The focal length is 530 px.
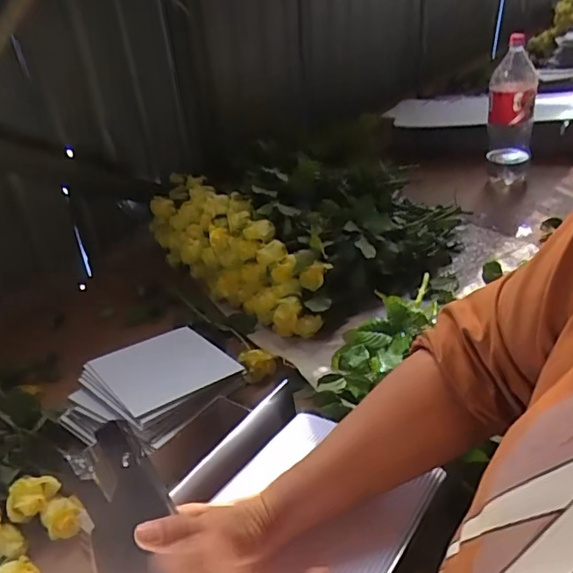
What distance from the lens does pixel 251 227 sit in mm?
874

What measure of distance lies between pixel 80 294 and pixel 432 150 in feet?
2.865

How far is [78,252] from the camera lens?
1292mm

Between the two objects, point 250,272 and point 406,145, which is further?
point 406,145

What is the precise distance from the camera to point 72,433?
28.48 inches

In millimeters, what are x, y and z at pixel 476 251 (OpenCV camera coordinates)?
(361, -67, 1013)

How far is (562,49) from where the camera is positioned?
1907 millimetres

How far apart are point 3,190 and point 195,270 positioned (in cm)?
44.7

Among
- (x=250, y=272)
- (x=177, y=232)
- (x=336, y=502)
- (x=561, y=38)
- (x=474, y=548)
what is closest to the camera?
(x=474, y=548)

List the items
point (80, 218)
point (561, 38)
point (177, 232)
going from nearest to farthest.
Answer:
point (177, 232)
point (80, 218)
point (561, 38)

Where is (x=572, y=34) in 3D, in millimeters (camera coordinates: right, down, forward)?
(1045, -920, 1950)

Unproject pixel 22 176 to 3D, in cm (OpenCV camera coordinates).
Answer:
(-56.0, -23.3, 114.0)

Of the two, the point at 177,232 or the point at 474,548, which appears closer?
the point at 474,548

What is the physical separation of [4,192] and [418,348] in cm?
102.7

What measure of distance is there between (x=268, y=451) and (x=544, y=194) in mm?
982

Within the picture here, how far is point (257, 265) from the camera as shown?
2.888 feet

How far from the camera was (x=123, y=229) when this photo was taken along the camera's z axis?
1293 millimetres

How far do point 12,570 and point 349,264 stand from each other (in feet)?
2.011

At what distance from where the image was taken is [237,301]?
3.152ft

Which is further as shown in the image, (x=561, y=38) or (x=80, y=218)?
(x=561, y=38)

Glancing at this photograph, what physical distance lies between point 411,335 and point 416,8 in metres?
1.681

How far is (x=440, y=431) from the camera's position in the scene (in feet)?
1.243

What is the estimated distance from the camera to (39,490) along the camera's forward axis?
0.602 meters
